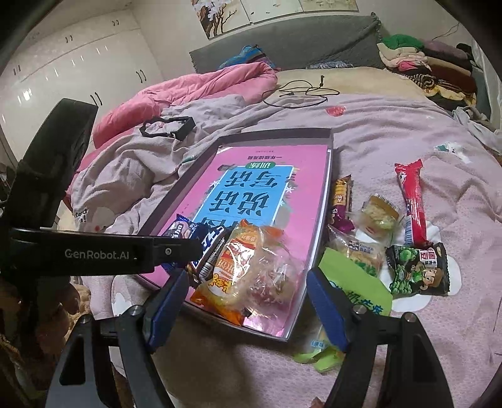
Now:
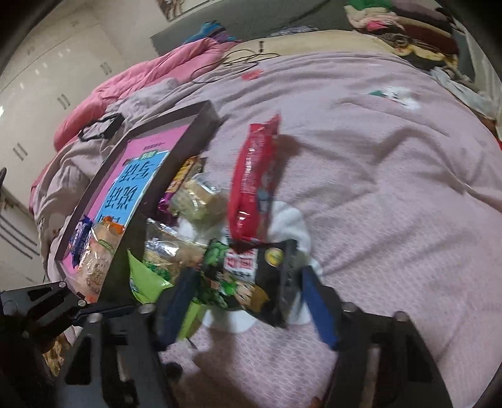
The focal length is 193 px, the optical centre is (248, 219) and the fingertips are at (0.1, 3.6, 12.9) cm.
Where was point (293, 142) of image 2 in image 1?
[422, 182]
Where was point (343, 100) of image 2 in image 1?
[432, 153]
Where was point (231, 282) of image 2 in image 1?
[419, 272]
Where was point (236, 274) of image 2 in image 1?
[426, 263]
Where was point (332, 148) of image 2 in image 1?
[441, 189]
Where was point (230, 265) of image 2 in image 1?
[423, 258]
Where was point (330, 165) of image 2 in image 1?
[442, 200]
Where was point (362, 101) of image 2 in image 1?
[442, 156]
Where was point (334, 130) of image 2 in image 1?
[441, 178]
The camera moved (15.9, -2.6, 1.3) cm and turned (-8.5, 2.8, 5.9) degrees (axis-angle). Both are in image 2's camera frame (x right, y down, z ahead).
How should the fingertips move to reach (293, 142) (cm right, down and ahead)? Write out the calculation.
Match in image 1: (422, 182)
Lens distortion: too large to triangulate
Depth by eye ~ 14.9 cm
Right of the camera ~ 3.7 cm
Down from the camera ~ -6.4 cm
From the fingertips = (right, down, depth) - fingertips = (3.7, -6.4, 14.9) - (0.1, 3.6, 12.9) = (3.6, -10.0, 2.0) cm
Would the fingertips close on that exact spot? no
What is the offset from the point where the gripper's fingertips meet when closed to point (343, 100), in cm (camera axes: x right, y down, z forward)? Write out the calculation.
Match in image 1: (432, 153)
Lens distortion: too large to triangulate
Depth by eye ~ 16.9 cm
Right of the camera ~ 10.8 cm
Down from the camera ~ -13.5 cm
From the fingertips = (right, down, depth) - fingertips = (10.8, -13.5, 16.9) - (0.1, 3.6, 12.9) = (10.7, -17.1, 4.0) cm
Would the fingertips close on that exact spot? no
